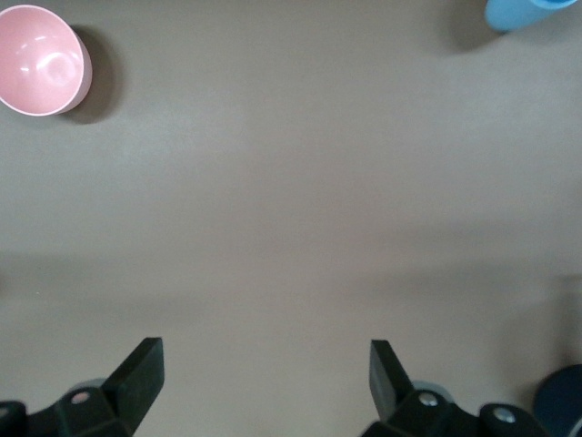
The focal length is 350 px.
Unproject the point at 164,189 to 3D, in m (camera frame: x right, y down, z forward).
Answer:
(-0.195, -0.045, 0.530)

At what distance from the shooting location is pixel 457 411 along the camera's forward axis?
0.105 meters

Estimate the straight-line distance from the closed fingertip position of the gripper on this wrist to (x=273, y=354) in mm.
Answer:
435

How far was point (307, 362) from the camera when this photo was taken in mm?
568

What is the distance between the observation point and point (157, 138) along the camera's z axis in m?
0.518

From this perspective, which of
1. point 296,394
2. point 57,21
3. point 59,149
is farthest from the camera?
point 296,394

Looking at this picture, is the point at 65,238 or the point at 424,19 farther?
the point at 65,238

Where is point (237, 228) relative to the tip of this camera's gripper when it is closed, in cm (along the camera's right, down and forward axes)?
(-7.3, -4.6, 37.2)

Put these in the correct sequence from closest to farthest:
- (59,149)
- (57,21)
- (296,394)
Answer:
(57,21), (59,149), (296,394)

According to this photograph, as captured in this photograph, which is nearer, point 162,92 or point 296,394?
point 162,92

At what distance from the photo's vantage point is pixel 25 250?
21.88 inches

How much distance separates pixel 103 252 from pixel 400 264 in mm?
463

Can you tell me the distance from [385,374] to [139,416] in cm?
8.9

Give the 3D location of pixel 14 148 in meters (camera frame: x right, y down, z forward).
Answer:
(-0.424, -0.108, 0.529)

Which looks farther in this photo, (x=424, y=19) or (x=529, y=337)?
(x=529, y=337)

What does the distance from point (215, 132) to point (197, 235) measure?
157mm

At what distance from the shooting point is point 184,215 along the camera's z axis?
53.5 cm

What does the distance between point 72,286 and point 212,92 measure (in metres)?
0.381

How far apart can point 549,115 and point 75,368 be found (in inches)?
32.84

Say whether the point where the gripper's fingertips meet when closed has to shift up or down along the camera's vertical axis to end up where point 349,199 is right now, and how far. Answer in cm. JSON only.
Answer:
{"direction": "up", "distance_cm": 8.9}

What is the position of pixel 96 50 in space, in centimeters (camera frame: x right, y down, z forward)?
(-28.2, -24.3, 50.0)

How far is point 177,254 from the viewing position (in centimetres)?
54.6

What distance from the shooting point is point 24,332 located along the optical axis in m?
0.580

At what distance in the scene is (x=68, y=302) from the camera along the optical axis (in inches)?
22.36

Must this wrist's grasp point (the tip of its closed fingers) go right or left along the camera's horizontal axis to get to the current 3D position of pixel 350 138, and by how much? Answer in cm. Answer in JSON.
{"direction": "right", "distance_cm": 9.3}

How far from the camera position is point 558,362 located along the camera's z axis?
1.807 feet

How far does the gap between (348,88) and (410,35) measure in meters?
0.108
